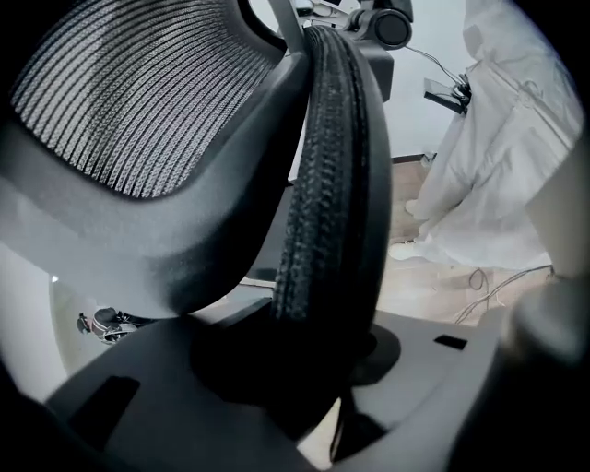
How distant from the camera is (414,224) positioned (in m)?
0.726

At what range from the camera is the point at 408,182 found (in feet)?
2.547

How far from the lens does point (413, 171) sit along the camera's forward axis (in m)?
0.768

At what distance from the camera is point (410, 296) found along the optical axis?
2.124 ft

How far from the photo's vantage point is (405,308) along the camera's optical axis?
2.114 feet

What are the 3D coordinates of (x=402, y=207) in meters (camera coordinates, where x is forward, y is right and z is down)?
(0.778, 0.702, -0.179)

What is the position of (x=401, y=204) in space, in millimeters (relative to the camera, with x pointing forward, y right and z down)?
(784, 701, -205)

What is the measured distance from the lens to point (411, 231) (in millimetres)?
728

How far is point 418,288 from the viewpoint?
2.095 ft

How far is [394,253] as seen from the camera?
73.5cm

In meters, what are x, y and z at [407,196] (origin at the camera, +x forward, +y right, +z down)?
(0.772, 0.746, -0.257)

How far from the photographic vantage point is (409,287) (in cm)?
66.4
